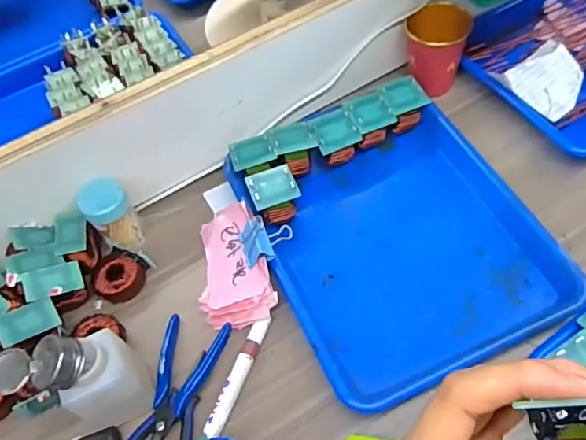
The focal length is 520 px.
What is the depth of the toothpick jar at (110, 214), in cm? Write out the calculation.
Edges: (96, 178), (134, 251)
Actual span ≈ 8.4 cm
Apparent span = √((134 - 96)² + (251 - 178)²) = 82 px
Depth = focal length · actual span / apparent span = 520 · 8.4 / 82 = 53.3 cm
